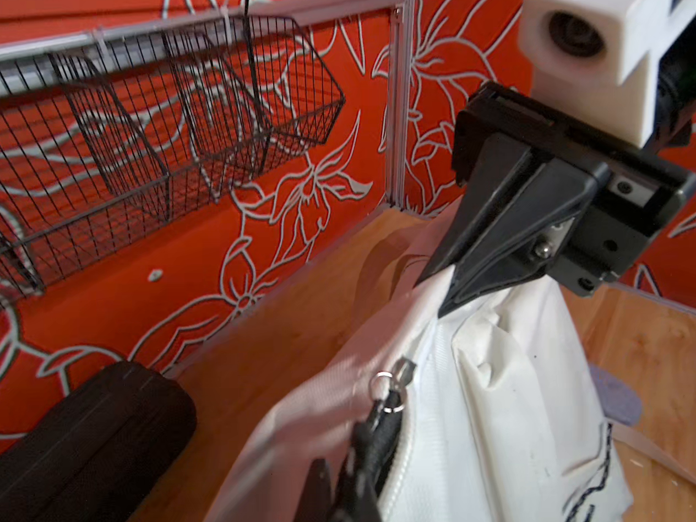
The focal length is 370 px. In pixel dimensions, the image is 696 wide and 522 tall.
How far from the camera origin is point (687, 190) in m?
0.15

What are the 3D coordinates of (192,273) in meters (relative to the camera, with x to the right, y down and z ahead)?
(-0.232, 0.017, 0.544)

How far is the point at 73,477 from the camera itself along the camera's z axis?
35.6 centimetres

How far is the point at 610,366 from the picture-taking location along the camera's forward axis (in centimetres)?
51.9

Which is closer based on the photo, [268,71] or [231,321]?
[268,71]

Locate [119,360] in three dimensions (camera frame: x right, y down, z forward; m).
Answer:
(-0.312, 0.126, 0.491)

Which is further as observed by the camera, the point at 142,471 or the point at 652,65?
the point at 142,471

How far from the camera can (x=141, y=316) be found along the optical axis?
1.634 ft

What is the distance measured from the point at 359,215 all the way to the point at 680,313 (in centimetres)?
58.1

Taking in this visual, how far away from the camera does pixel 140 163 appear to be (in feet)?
1.39

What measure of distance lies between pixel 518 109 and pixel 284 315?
1.628 feet

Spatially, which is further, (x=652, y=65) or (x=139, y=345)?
(x=139, y=345)

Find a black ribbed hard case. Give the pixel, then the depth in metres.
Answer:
(49, 485), 0.351 metres

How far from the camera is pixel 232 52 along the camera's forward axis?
46.2 cm

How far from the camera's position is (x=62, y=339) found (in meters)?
0.43

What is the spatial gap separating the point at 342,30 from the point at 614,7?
0.62 meters

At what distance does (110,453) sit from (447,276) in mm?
405

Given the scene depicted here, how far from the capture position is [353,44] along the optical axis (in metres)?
0.66
